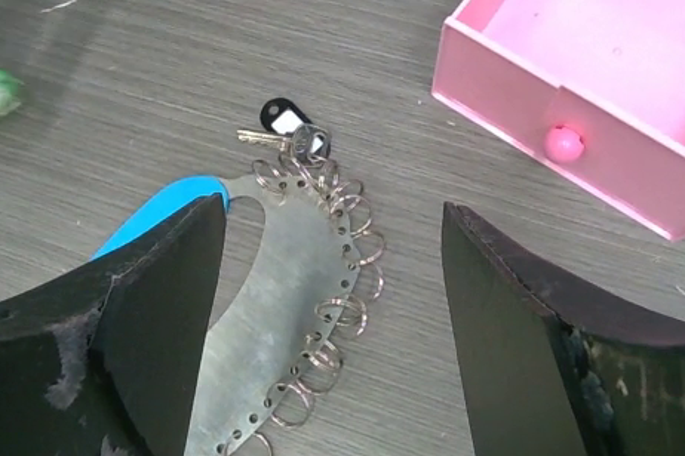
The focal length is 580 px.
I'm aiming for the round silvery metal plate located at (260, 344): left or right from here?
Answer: left
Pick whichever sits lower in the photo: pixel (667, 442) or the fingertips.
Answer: pixel (667, 442)
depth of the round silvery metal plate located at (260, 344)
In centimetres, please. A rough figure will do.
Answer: approx. 29 cm
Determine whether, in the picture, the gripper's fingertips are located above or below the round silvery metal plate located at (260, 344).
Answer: above
